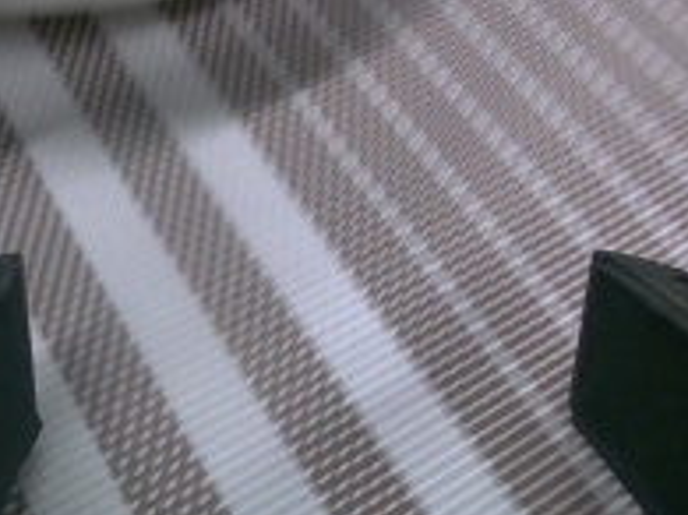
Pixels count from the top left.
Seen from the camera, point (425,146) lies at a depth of 13.5 centimeters.
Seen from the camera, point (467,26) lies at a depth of 15.0 centimeters.
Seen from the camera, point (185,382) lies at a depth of 10.8 centimeters.
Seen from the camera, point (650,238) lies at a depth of 13.4 centimeters.
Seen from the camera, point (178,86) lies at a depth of 13.3 centimeters.
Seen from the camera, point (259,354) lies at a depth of 11.3 centimeters.
